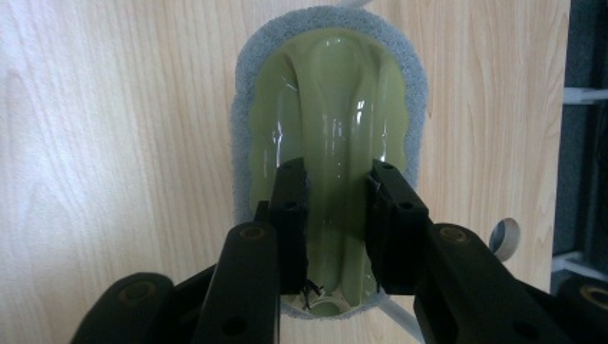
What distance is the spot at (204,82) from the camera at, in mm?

198 mm.

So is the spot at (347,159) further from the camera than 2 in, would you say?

Yes.

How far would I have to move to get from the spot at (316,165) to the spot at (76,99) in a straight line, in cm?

15.8 cm.

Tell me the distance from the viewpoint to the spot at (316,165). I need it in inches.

3.7 in.

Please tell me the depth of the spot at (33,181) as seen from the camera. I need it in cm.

17.1 cm.

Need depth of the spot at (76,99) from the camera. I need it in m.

0.173 m.

